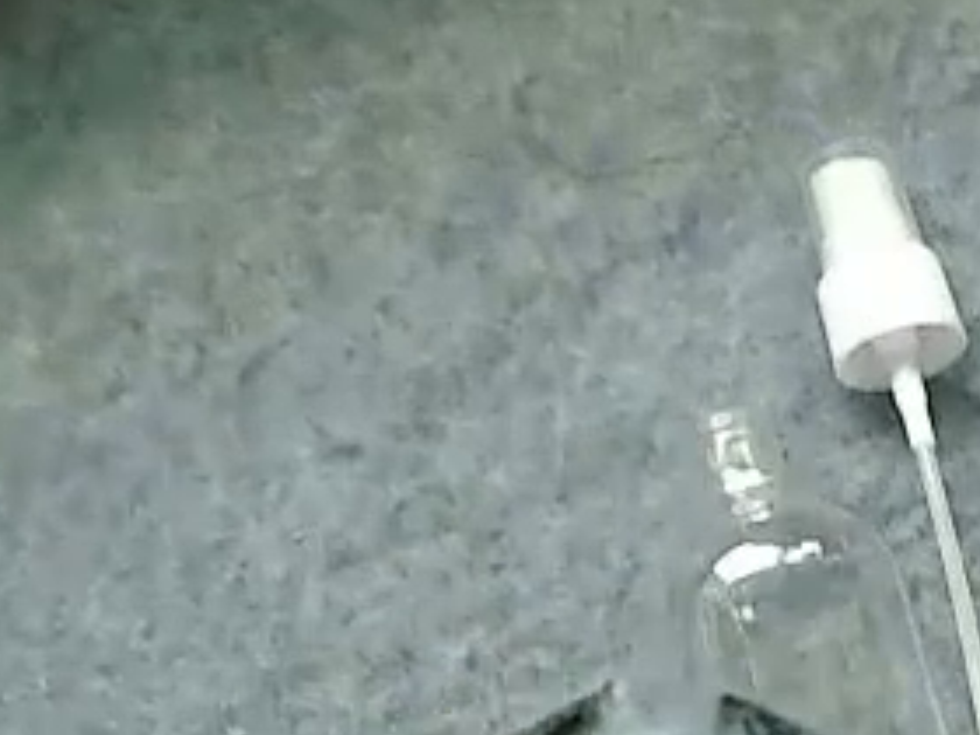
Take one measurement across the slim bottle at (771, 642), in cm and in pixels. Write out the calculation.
True size ≈ 3.9 cm
Endpoints: (686, 672), (905, 597)
Size in the image = √((905 - 686)² + (672 - 597)²) = 231 px
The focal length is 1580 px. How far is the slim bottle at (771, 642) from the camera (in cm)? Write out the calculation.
Distance from the camera = focal length · true size / size in the image = 1580 · 3.9 / 231 = 26.7 cm
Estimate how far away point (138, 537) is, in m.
0.300
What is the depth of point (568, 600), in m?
0.278
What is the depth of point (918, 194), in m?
0.287
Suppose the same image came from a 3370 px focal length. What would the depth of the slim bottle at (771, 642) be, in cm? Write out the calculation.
Distance from the camera = focal length · true size / size in the image = 3370 · 3.9 / 231 = 56.9 cm
